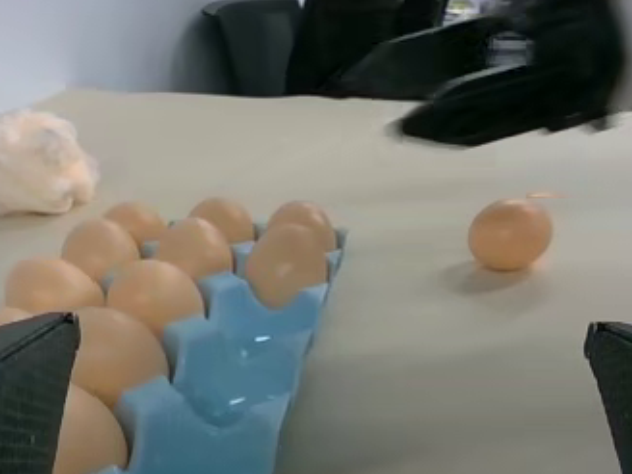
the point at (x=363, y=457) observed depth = 27.4 cm.
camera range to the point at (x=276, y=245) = 37.0 cm.
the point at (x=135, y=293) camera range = 30.1 cm.
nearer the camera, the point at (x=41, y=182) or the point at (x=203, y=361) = The point at (x=203, y=361).
